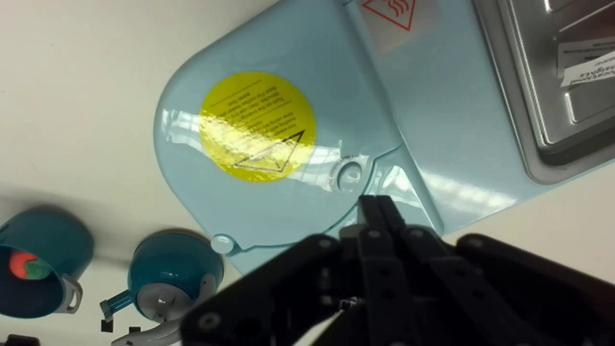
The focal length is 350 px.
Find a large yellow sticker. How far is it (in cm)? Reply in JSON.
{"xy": [257, 127], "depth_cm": 19.5}
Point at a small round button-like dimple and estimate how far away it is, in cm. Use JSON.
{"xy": [350, 176], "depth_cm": 20.9}
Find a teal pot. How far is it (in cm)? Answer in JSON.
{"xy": [53, 236], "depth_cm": 42.0}
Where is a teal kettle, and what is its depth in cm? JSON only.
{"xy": [176, 262], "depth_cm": 44.2}
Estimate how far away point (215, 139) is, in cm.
19.9
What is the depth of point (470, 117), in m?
0.202
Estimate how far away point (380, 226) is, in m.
0.135
